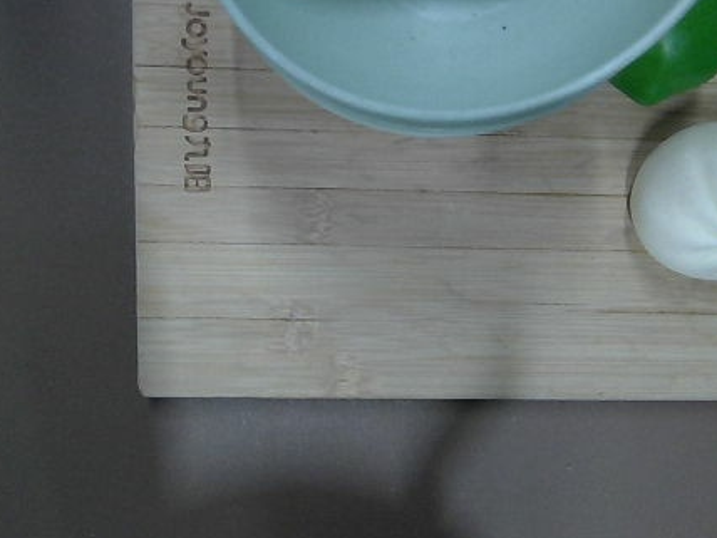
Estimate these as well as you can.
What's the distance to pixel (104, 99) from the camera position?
29.7 cm

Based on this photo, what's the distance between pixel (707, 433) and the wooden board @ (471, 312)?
12.2 cm

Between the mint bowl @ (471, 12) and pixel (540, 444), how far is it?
19.2 cm

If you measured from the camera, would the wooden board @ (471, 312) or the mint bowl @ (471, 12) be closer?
the mint bowl

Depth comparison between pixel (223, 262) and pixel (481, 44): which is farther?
pixel (223, 262)

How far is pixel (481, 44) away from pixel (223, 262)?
13.3 cm

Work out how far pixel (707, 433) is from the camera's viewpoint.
34.4 cm

